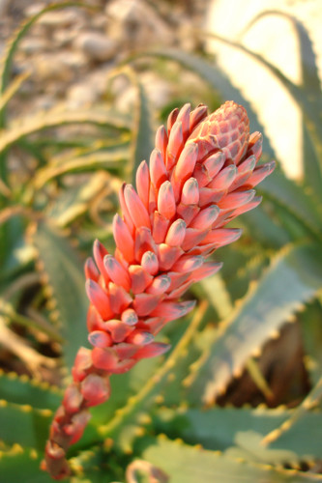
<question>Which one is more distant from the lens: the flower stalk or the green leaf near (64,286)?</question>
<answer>The green leaf.</answer>
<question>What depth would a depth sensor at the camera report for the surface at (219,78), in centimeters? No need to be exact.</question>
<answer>Around 72 cm.</answer>
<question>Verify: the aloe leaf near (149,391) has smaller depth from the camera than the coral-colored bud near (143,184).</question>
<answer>No.</answer>
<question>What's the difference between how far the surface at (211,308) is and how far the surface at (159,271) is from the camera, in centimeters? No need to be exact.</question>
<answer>Around 30 cm.</answer>
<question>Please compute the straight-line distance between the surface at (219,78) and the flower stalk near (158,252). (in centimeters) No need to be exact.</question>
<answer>Around 35 cm.</answer>
